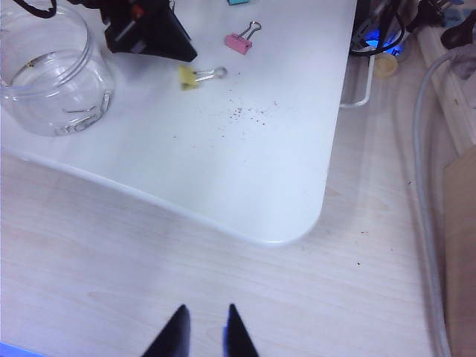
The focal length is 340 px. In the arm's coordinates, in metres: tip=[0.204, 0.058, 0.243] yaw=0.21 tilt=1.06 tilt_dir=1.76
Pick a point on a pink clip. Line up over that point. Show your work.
Pink clip: at (240, 43)
Where the gripper would land: (221, 347)
Error right in the picture ≈ 0.005 m
Error up in the picture ≈ 0.288 m
Picture right, in the arm's axes = (cos(yaw), sin(yaw)) = (cos(0.21), sin(0.21)) = (0.978, 0.208)
Picture up, in the arm's axes = (-sin(yaw), cos(yaw)) = (-0.208, 0.978)
Move = error right × picture right + error up × picture up = 0.005 × (0.978, 0.208) + 0.288 × (-0.208, 0.978) = (-0.055, 0.283) m
Target = tip + move = (0.204, 0.058) + (-0.055, 0.283) = (0.149, 0.341) m
Distance to move = √((-0.055)² + 0.283²) = 0.288 m
Lined up before moving (within 0.02 m)? 0.288 ≥ 0.02, so no
